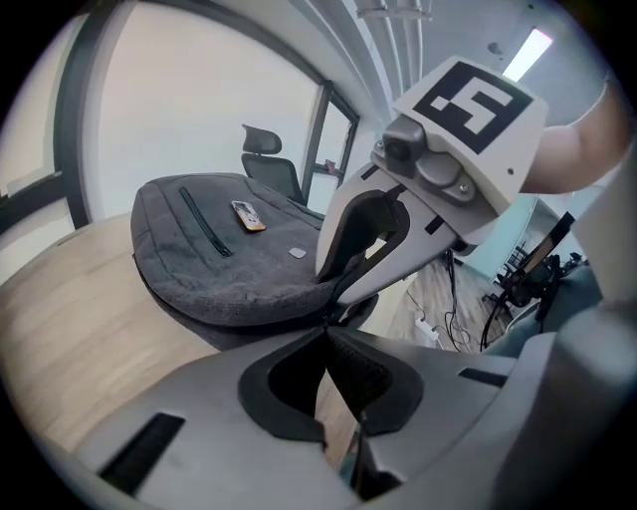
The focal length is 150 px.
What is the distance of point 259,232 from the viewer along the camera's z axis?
0.232 metres

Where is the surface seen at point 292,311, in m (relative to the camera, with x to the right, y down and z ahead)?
(-0.020, 0.039, 0.099)

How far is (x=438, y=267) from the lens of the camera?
6.948ft

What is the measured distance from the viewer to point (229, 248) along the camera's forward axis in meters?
0.183

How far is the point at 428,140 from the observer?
0.069m

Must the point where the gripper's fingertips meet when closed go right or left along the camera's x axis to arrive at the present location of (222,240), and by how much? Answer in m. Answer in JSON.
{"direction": "left", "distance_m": 0.143}

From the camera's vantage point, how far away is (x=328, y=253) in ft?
0.407

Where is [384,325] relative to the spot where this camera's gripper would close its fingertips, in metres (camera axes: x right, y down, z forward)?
(0.079, 0.043, 0.076)

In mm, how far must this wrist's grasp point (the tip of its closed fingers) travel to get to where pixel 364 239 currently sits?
81

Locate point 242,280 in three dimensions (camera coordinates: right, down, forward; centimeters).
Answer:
(-8.0, 2.7, 14.3)

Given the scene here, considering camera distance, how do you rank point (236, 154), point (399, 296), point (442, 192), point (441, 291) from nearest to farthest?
1. point (442, 192)
2. point (399, 296)
3. point (236, 154)
4. point (441, 291)

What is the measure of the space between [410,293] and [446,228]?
5.587 feet

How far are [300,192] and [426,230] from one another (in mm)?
1110

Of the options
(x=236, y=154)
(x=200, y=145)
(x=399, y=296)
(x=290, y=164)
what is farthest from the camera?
(x=290, y=164)

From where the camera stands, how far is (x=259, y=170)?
718 millimetres

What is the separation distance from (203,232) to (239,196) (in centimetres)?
12.3

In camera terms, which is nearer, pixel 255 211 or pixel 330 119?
pixel 255 211

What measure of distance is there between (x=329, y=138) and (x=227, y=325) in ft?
6.378

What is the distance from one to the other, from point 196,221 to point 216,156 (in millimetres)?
846

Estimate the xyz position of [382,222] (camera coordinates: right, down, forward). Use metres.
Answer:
(0.055, -0.028, 0.126)

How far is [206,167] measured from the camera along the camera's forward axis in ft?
2.193

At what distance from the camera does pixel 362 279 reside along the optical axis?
0.342 feet

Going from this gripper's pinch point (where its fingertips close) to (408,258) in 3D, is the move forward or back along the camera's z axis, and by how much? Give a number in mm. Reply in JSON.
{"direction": "back", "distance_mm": 21}

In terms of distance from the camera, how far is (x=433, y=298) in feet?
4.782

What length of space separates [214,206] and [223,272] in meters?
0.132

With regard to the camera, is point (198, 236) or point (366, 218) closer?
point (366, 218)
